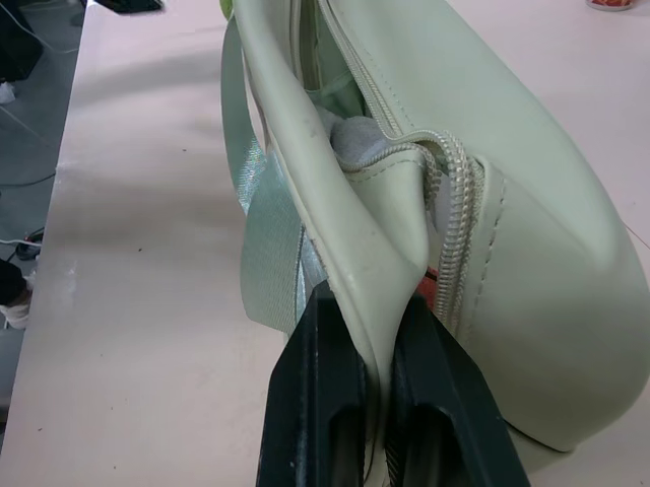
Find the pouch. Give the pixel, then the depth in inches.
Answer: (508, 203), 3.0 inches
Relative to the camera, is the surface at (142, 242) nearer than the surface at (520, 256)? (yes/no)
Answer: no
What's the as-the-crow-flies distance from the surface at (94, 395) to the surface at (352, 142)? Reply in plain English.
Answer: About 8.0 inches, straight-line.
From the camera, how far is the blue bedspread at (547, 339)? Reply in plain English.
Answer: There isn't a blue bedspread in this view.
